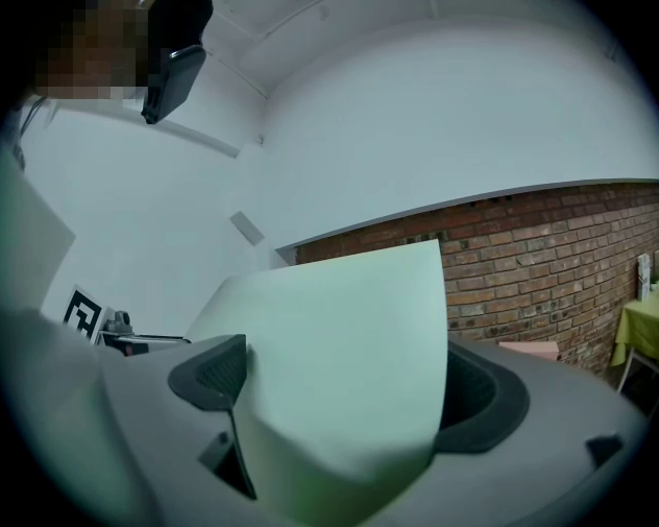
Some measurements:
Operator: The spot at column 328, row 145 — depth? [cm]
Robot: 74.7 cm
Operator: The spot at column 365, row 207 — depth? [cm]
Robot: 65.6 cm
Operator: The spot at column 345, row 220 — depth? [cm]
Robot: 70.7 cm
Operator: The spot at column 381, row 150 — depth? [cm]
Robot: 60.7 cm
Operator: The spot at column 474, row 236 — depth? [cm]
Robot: 54.0 cm
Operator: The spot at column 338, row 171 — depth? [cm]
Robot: 72.1 cm
